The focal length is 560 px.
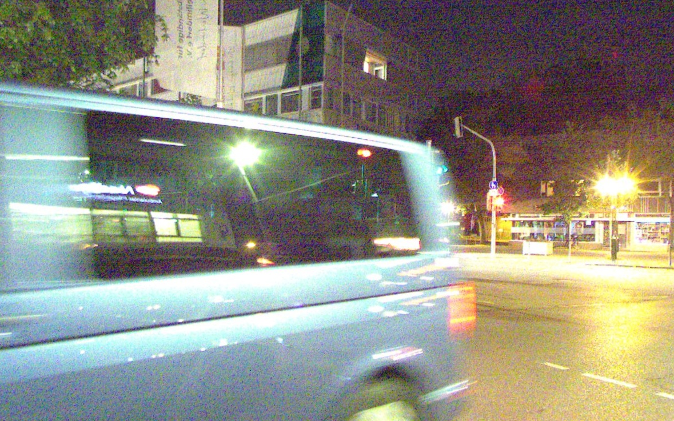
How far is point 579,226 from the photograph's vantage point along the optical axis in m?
54.4

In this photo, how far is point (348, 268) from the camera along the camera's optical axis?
265 centimetres

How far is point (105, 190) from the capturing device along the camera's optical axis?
2.03 meters

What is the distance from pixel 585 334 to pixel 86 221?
24.8 ft

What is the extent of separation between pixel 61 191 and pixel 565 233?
164 ft

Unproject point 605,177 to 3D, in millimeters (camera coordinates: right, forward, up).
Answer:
(13614, 31001, 1613)

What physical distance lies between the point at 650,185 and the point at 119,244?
5555cm

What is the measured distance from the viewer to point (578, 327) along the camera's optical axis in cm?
867

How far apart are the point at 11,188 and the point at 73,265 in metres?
0.35

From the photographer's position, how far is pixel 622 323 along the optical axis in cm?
927

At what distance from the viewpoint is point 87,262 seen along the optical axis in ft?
6.59

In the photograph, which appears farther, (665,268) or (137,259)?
(665,268)

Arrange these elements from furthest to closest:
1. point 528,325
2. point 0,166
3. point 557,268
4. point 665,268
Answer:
point 665,268 → point 557,268 → point 528,325 → point 0,166

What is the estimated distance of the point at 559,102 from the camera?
2861 inches

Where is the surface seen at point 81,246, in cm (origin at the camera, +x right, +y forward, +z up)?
(-97, 203, -13)

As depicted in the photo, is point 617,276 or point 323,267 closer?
point 323,267

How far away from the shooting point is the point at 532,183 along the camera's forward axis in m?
55.8

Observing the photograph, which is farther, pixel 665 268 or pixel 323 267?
pixel 665 268

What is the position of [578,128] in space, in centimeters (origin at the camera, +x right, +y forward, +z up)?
(1834, 4629, 606)

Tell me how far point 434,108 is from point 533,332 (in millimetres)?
67792

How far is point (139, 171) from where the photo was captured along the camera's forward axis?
1985mm

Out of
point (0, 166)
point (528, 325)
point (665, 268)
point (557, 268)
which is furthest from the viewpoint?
point (665, 268)

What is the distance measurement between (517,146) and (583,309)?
48.1 metres
